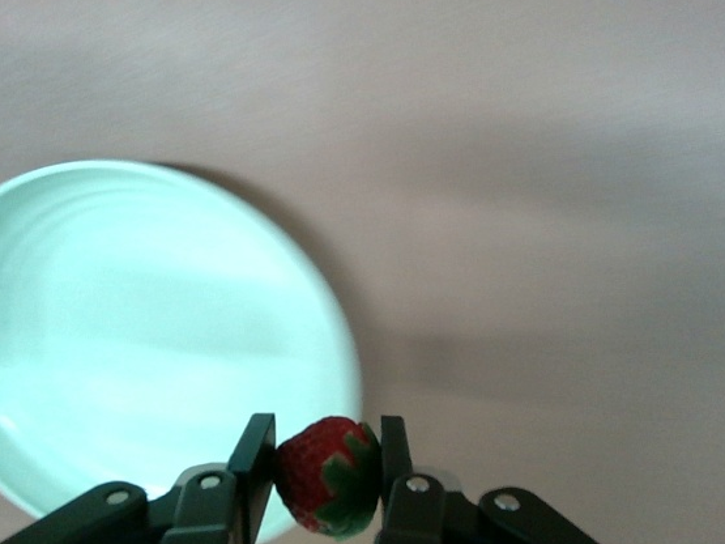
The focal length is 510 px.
Operator: What is the direct line distance between the spot at pixel (x=143, y=69) and the strawberry at (x=324, y=476)? Use a full sentence.
Robot: The strawberry at (x=324, y=476) lies at a distance from the spot at pixel (x=143, y=69) of about 17.9 cm.
Operator: What depth would a depth sensor at the camera report for the spot at pixel (x=452, y=543)? Use a full sentence.
Robot: The spot at pixel (x=452, y=543) has a depth from the camera of 10.6 cm.
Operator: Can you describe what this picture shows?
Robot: A black gripper holds a red strawberry with green leaves near the edge of a pale mint-green plate on a plain greyish surface.
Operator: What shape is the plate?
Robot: The plate is round.
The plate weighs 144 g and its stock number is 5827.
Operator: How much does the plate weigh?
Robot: 144 g
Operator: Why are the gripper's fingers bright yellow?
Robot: The gripper's fingers are black, not yellow.
